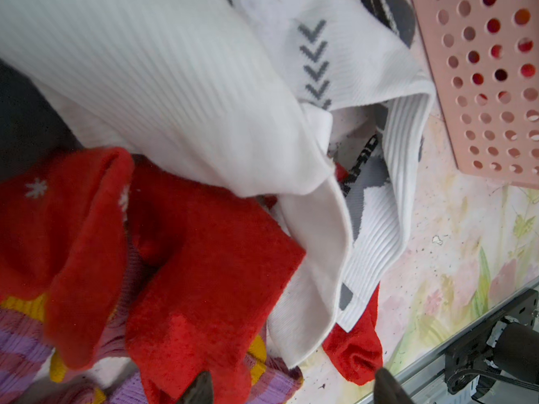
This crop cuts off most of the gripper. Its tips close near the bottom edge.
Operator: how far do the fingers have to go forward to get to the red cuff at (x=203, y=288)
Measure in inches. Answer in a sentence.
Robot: Counting only the direction the gripper points, the red cuff at (x=203, y=288) is ahead of the jaw tips by 1.3 inches.
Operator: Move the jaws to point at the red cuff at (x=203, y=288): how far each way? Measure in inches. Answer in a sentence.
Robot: The in-plane displacement between the gripper axis and the red cuff at (x=203, y=288) amounts to 1.5 inches left and 0.6 inches up.
